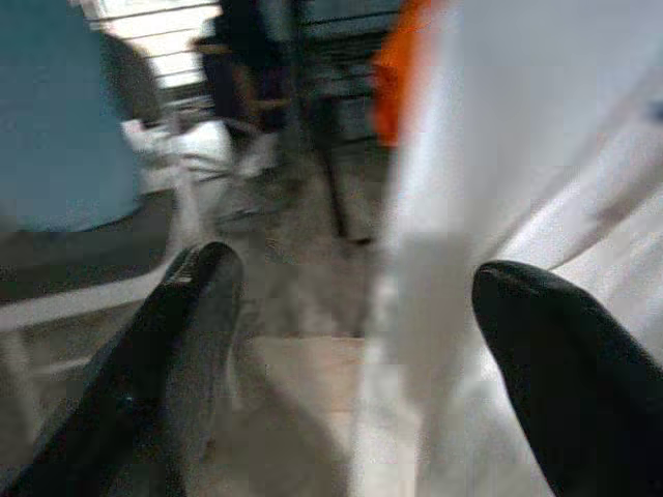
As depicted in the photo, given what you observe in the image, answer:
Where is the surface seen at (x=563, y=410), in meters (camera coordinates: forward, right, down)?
(0.070, 0.038, 0.028)

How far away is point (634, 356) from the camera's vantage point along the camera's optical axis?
0.063m

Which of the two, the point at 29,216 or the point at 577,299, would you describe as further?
the point at 29,216

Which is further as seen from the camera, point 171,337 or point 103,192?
point 103,192

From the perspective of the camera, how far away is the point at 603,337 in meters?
0.066

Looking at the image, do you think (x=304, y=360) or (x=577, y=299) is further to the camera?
(x=304, y=360)

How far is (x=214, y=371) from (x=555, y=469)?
6.4cm

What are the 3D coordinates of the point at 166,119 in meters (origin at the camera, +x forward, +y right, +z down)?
(0.828, -0.336, -0.253)

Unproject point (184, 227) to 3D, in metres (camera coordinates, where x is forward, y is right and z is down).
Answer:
(0.846, -0.305, -0.039)

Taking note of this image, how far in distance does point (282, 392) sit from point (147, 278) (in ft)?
1.358

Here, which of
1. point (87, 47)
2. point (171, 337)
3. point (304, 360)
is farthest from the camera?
point (304, 360)

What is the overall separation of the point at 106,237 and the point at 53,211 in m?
0.115

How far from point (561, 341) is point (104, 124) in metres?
0.880

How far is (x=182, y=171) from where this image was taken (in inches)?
33.22

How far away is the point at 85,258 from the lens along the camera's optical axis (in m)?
0.747

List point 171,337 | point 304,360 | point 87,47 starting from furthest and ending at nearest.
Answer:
point 304,360, point 87,47, point 171,337

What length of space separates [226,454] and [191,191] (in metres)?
0.536

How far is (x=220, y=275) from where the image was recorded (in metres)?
0.085

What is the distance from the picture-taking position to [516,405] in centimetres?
8.4

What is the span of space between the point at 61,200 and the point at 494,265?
893mm

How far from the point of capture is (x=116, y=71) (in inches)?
31.73

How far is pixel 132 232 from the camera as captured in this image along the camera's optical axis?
79.7cm

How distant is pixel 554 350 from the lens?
0.237ft
